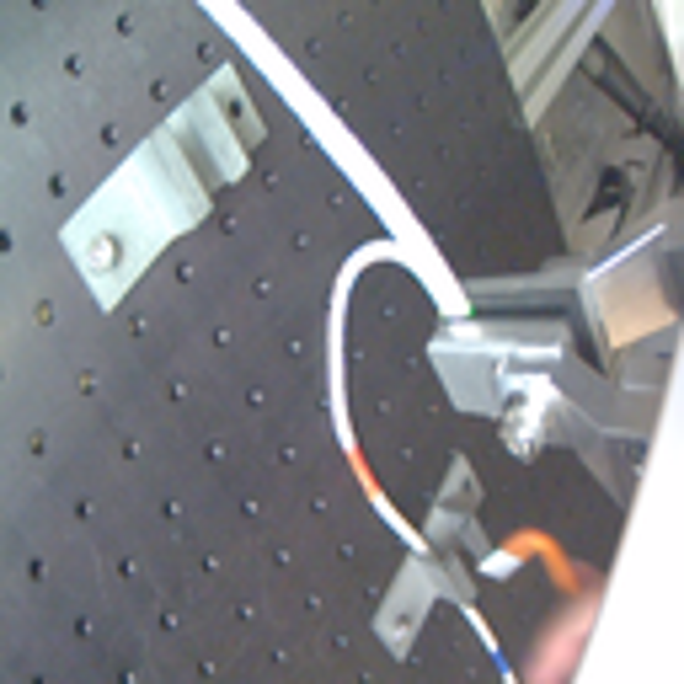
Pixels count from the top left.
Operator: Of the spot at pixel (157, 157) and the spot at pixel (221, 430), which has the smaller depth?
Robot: spot at pixel (157, 157)
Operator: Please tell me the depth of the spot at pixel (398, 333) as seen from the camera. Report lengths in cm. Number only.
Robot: 28.2
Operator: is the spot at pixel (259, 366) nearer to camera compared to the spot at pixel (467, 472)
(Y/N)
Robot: Y
